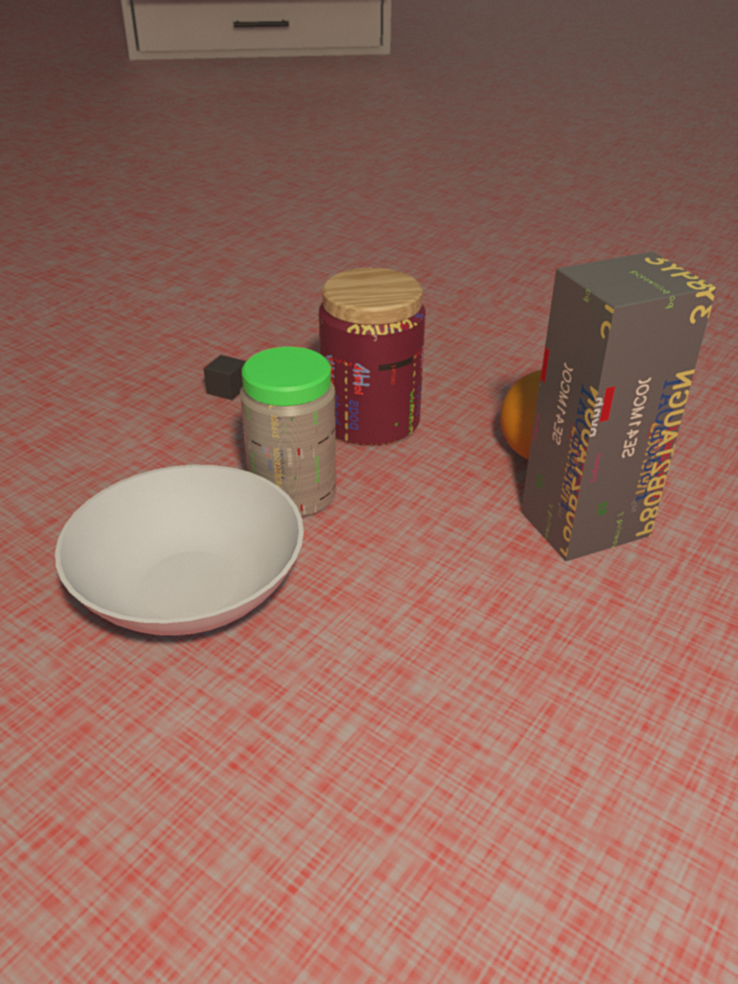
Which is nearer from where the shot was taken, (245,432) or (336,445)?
(245,432)

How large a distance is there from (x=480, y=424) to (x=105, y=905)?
489 mm

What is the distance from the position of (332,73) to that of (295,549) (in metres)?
1.602

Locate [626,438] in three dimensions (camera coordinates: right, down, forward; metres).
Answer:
(0.169, -0.035, 0.576)

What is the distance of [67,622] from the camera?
1.889 ft

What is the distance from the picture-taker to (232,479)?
0.634 m

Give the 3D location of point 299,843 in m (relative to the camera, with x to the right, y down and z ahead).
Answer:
(-0.036, 0.181, 0.452)

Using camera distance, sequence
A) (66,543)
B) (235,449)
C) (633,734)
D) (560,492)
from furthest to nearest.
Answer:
(235,449), (560,492), (66,543), (633,734)

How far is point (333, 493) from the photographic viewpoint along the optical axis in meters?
0.673

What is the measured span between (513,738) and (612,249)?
77.3 cm

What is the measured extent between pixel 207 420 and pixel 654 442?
38.3cm

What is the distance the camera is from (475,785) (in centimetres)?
48.0

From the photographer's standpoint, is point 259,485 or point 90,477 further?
point 90,477

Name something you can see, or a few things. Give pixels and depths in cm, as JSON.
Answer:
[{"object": "block", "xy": [224, 377], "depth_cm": 78.6}, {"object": "bowl", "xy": [180, 548], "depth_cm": 62.8}]

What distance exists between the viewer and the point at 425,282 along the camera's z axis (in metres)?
1.010

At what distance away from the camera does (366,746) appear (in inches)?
19.68

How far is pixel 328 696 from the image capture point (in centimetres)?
52.8

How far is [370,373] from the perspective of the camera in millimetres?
693
